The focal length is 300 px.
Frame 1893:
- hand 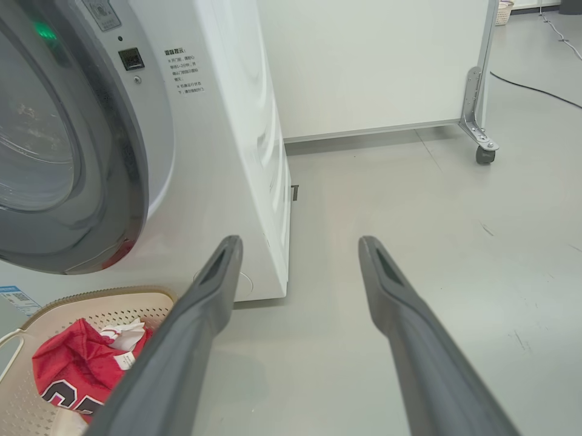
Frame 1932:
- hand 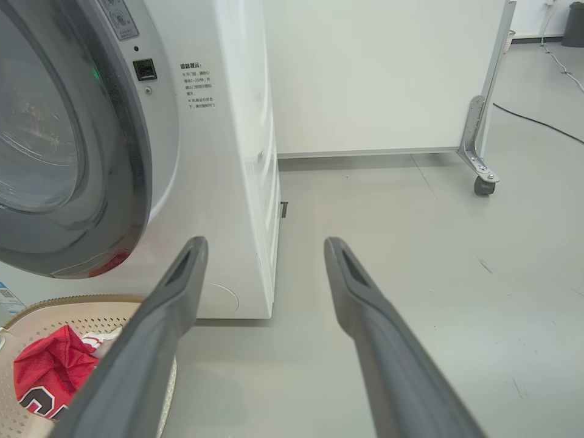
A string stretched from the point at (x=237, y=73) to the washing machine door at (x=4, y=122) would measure 13.1 inches.
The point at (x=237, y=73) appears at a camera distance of 12.5 inches.
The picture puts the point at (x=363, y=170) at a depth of 41.7 inches.
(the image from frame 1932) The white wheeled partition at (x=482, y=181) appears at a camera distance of 34.3 inches.
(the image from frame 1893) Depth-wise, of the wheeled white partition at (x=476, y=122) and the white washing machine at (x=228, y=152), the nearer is the white washing machine.
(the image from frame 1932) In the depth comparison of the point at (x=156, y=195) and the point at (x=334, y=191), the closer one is the point at (x=156, y=195).
